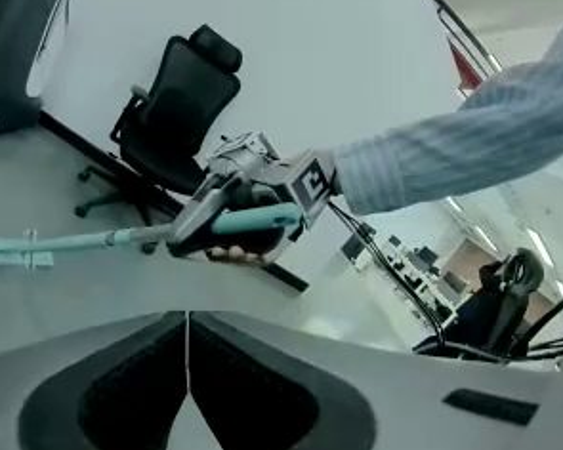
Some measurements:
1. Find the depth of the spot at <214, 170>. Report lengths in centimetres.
35.1 centimetres
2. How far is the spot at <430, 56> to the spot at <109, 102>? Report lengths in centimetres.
241.5 centimetres
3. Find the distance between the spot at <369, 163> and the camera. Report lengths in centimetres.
35.0 centimetres
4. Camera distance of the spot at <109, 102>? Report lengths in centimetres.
152.2 centimetres
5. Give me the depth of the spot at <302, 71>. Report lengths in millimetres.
1811 millimetres
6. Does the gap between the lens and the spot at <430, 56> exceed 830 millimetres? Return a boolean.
True
